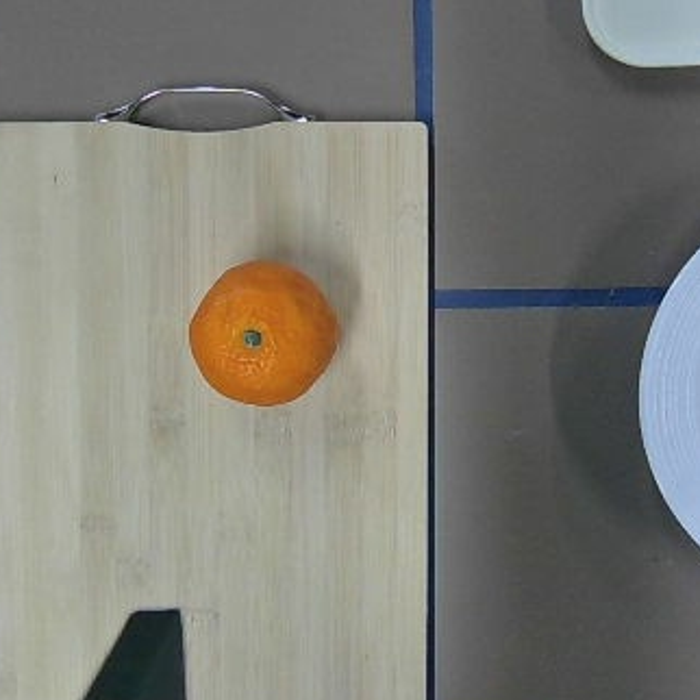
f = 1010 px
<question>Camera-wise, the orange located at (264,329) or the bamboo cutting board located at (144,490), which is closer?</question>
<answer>Of the orange located at (264,329) and the bamboo cutting board located at (144,490), nearest the camera position is the orange.</answer>
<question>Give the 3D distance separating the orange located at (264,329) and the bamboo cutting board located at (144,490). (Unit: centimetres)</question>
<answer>A straight line from the orange located at (264,329) to the bamboo cutting board located at (144,490) would be 13.9 cm long.</answer>
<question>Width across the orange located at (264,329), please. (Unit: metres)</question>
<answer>The true width of the orange located at (264,329) is 0.070 m.</answer>
